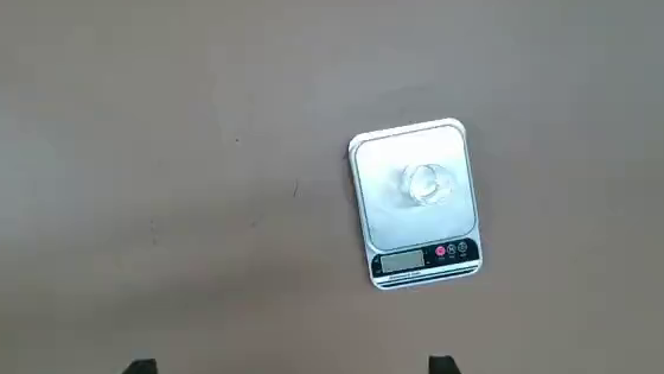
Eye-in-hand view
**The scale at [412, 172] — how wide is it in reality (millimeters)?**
It measures about 143 millimeters.

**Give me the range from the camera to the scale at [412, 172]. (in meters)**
Around 0.560 meters.

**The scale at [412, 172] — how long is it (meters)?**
0.201 meters end to end.

